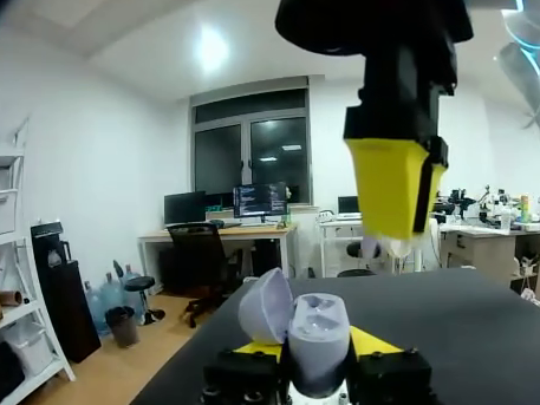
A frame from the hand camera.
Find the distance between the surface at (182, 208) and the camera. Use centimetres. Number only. 277
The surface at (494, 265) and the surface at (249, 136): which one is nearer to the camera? surface at (494, 265)
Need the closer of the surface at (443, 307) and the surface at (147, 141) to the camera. surface at (443, 307)
